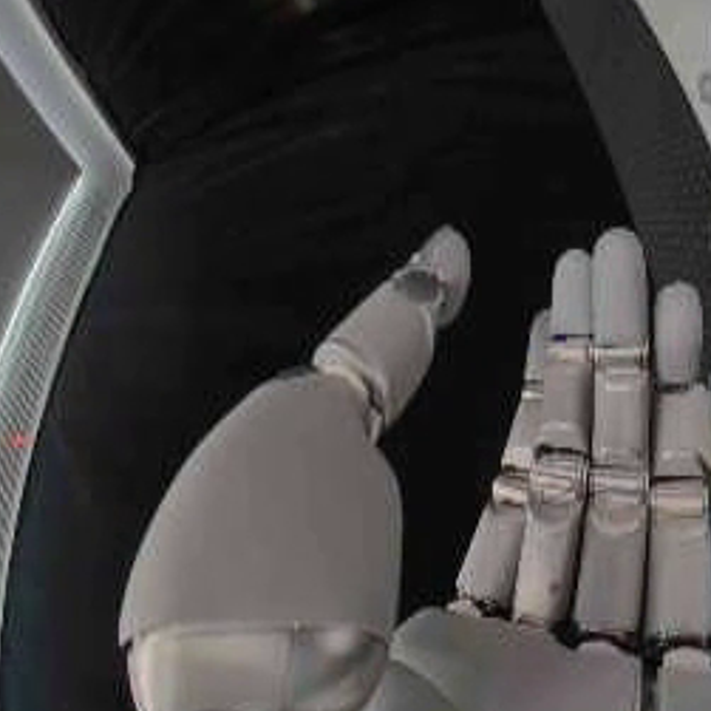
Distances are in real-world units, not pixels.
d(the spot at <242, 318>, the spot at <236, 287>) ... 97 millimeters
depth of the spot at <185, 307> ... 1155 millimeters
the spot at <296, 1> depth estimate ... 1271 millimeters
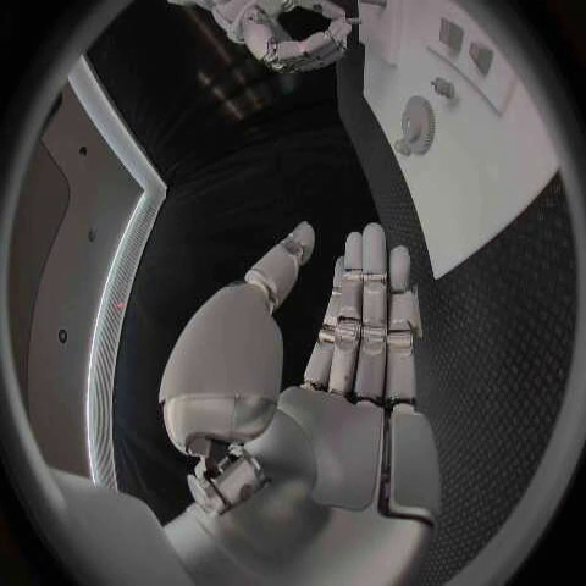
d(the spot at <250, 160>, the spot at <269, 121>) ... 411 millimeters
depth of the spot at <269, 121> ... 1178 millimeters
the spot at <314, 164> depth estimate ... 1003 millimeters
